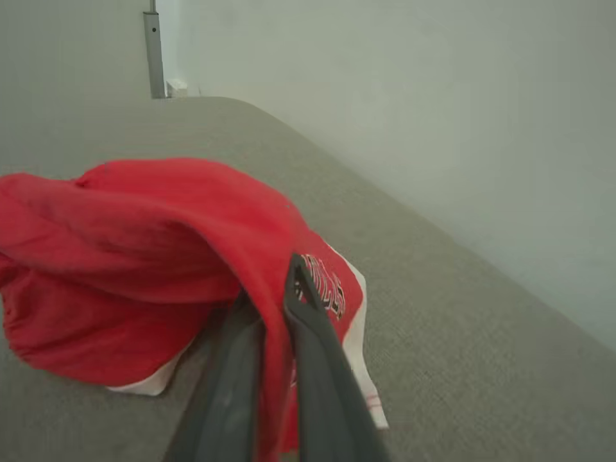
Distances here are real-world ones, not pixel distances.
straight-line distance pixel (559, 227) to pixel (245, 36) ... 71 cm.
depth to pixel (382, 116) ... 55 cm.
distance from camera to pixel (245, 36) ... 73 cm.
pixel (505, 20) camera depth ... 39 cm.
pixel (302, 59) depth beyond pixel (142, 412) ... 50 cm.
pixel (142, 412) → pixel (382, 116) length ... 54 cm.
pixel (88, 34) depth value ... 82 cm.
pixel (559, 227) camera depth ... 41 cm.
